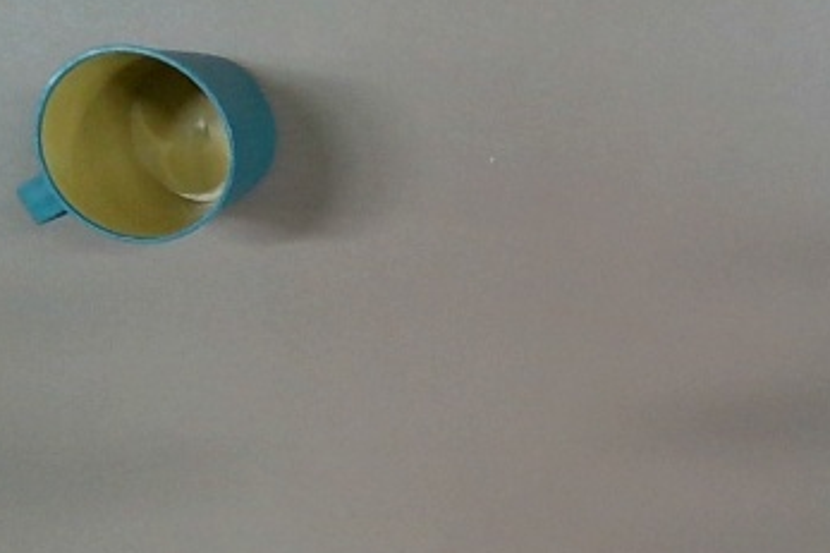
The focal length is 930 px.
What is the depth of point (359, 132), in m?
0.483
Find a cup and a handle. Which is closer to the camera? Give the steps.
Cup: at (151, 140), depth ≈ 47.8 cm
Handle: at (41, 199), depth ≈ 40.7 cm
Comparison: 40.7 < 47.8
Closer to the camera: handle
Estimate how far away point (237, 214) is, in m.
0.495
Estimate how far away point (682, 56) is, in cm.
47.6
